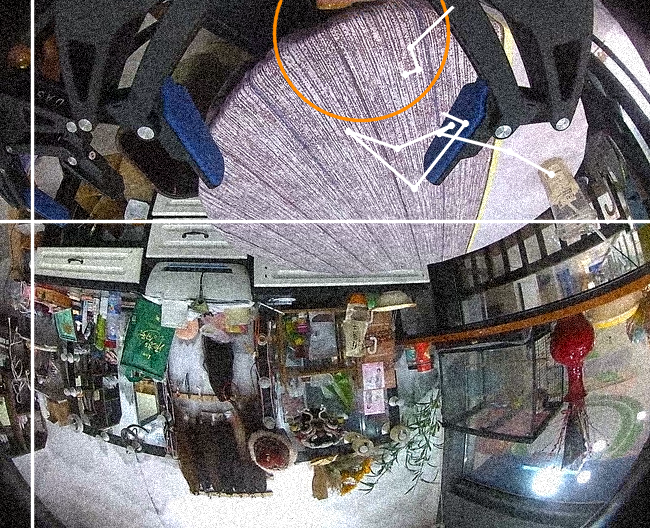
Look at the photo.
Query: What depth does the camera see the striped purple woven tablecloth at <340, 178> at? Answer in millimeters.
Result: 337mm
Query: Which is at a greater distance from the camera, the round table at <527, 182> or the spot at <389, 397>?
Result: the spot at <389, 397>
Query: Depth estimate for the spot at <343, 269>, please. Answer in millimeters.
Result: 773mm
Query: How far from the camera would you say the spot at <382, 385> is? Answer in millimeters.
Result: 1132mm
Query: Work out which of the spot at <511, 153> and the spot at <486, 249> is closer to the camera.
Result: the spot at <511, 153>
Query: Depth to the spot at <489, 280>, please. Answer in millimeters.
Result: 1325mm
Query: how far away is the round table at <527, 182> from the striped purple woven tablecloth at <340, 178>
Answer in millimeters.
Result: 358mm
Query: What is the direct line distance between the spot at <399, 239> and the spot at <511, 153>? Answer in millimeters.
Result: 337mm
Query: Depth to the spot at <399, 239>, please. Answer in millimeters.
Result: 572mm
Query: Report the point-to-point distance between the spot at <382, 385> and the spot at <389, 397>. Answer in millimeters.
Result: 166mm
